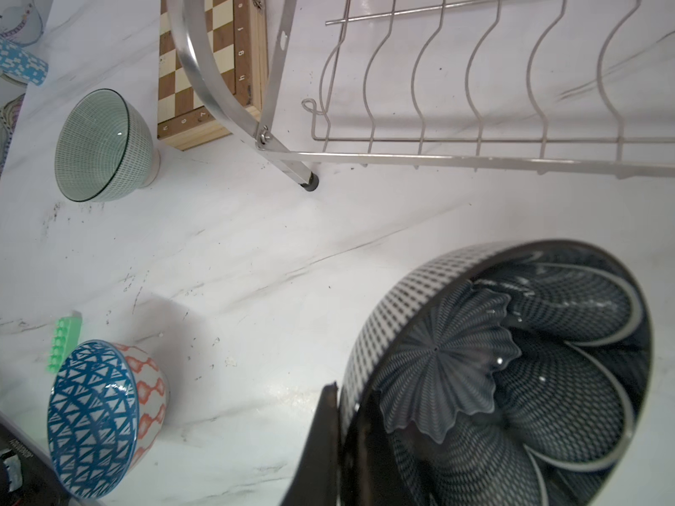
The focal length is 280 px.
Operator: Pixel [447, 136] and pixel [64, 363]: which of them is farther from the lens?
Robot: pixel [64, 363]
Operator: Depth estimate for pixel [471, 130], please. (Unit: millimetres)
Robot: 214mm
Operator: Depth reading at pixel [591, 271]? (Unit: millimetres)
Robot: 90mm
